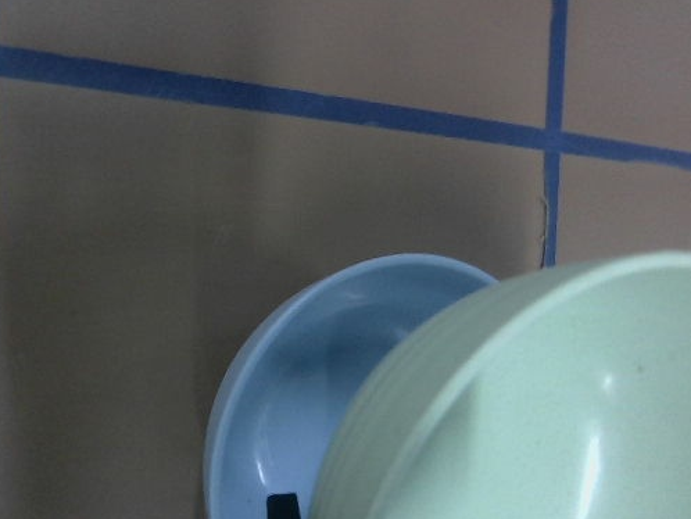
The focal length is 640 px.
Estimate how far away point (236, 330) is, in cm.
23.8
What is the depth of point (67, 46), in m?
0.211
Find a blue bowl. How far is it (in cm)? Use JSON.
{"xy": [289, 386], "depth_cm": 23.4}
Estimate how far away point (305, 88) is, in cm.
24.5
